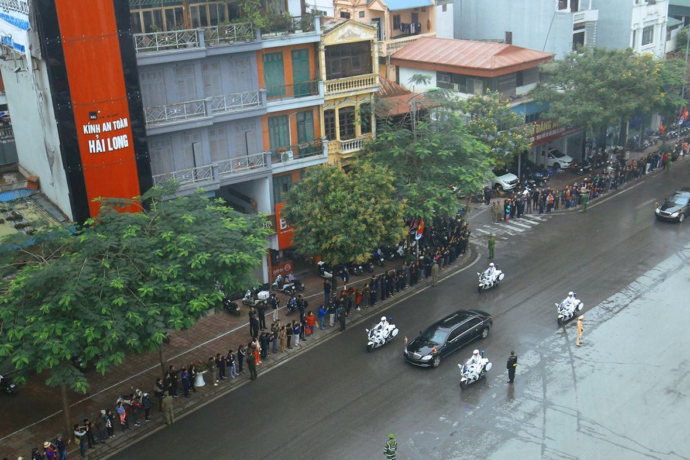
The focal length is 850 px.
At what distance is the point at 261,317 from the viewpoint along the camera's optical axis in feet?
118

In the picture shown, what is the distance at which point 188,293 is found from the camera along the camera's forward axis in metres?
29.2

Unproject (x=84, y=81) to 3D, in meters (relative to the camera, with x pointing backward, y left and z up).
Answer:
(-33.39, 9.63, 5.50)

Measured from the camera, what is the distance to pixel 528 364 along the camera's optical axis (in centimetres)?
3238

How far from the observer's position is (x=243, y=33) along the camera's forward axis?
38.3 m

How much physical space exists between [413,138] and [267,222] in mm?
9946

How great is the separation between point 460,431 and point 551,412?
11.3ft

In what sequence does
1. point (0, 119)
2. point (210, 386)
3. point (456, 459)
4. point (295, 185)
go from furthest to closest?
point (0, 119) → point (295, 185) → point (210, 386) → point (456, 459)

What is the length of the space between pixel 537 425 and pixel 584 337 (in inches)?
284

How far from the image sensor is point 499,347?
33664mm

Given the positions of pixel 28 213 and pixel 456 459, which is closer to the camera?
pixel 456 459

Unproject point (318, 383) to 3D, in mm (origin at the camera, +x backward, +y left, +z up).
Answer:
(-31758, 995, -5729)

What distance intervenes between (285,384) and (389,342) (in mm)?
5030

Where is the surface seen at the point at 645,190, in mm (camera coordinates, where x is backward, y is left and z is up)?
(-51808, -18593, 2483)

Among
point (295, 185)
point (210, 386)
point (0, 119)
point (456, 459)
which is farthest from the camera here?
point (0, 119)

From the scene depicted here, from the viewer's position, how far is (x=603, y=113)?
165 feet

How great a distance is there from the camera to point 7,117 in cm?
4720

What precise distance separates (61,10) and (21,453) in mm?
15694

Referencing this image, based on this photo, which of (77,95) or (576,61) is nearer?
(77,95)

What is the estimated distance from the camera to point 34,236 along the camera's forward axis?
3006 centimetres

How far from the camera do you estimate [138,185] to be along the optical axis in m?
35.4

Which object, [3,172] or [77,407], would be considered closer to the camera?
[77,407]

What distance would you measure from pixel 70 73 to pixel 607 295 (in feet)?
79.0
